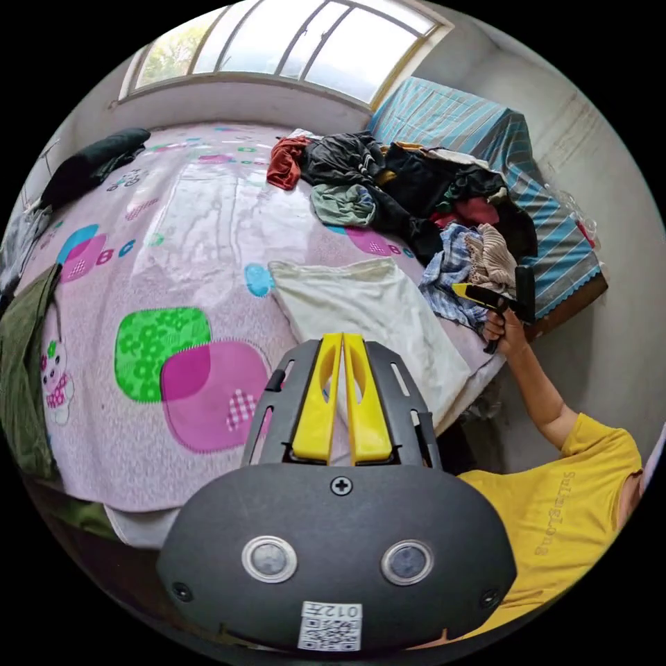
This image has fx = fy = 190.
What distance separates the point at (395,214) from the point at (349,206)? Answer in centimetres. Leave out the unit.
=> 17.1
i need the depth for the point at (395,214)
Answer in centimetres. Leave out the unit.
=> 63.0
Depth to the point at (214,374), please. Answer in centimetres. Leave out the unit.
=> 25.6
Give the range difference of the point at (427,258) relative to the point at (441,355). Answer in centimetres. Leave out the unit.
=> 22.4
